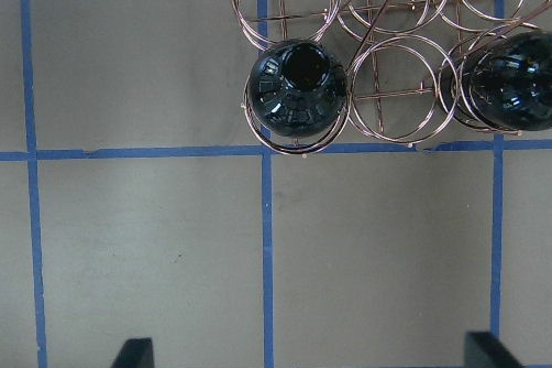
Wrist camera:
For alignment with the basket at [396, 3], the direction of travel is right.
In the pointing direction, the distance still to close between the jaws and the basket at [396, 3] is 36.8 centimetres.
